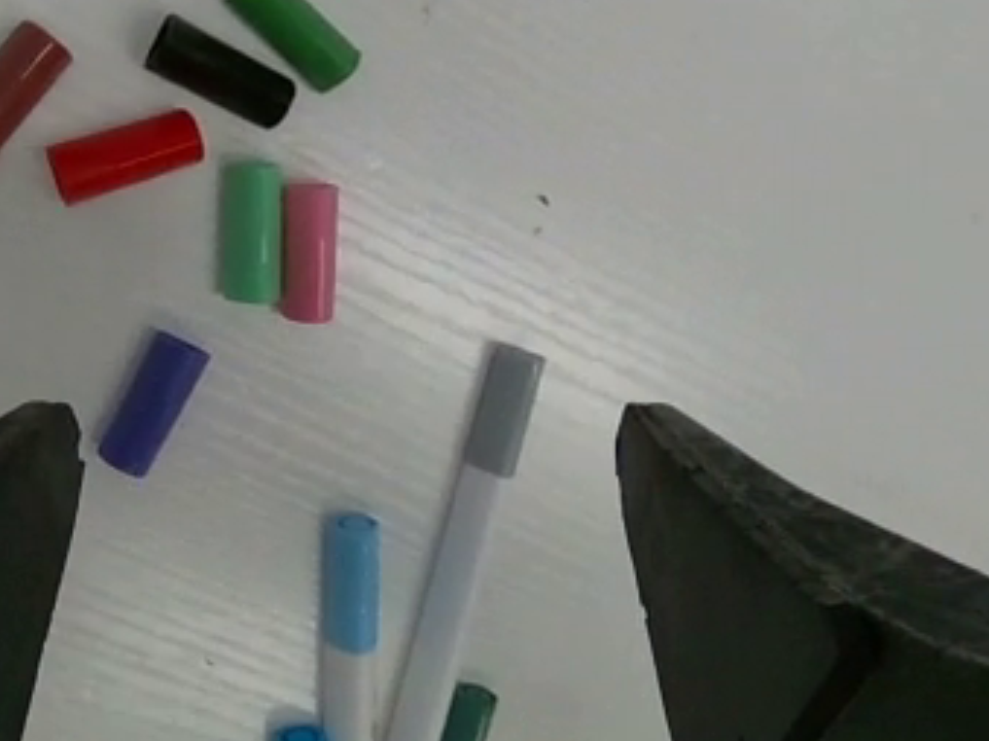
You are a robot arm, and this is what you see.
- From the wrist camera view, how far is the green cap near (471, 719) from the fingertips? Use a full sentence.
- The Euclidean distance from the gripper fingertips to the green cap near (471, 719) is 16.4 cm.
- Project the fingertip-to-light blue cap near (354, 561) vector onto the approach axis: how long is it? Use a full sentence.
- The along-axis distance from the fingertips to the light blue cap near (354, 561) works out to 3.8 cm.
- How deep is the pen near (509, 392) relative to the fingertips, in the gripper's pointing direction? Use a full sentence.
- To be level with the pen near (509, 392), the gripper must still advance 7.5 cm.
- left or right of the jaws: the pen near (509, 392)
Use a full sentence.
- From the hand's current position, the pen near (509, 392) is to the right.
